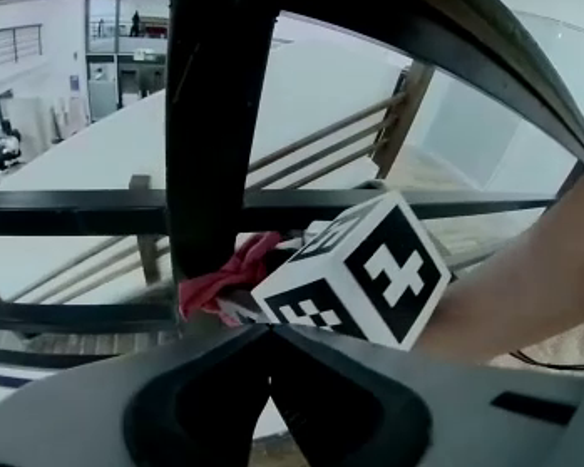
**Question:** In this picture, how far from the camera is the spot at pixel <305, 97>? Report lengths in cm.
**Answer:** ~168cm

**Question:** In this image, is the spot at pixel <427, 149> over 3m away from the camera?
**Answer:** yes

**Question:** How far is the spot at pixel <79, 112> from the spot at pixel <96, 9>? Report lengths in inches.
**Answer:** ~119in

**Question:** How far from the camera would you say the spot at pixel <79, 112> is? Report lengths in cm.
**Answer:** ~530cm

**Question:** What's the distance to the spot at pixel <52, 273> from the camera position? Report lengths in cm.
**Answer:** ~193cm

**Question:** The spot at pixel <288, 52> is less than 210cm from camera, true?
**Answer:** yes

